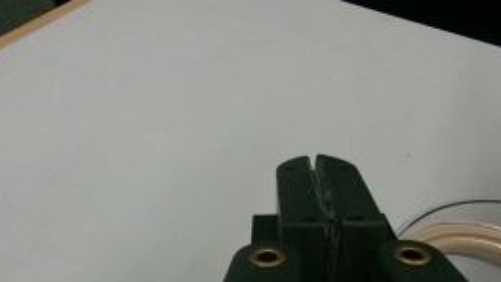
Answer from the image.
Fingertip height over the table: 11.5 centimetres
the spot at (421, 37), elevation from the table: 0.0 centimetres
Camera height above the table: 19.3 centimetres
